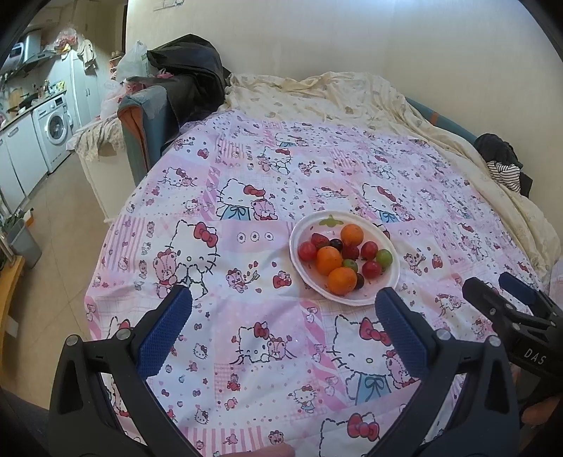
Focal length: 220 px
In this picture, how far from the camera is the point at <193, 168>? 42.7 cm.
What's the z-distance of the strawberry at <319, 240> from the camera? 35.1 cm.
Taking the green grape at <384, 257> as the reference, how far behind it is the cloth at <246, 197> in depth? 7.9 cm.
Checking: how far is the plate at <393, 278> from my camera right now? 32.0 cm.
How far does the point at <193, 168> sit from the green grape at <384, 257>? 41.6 cm.
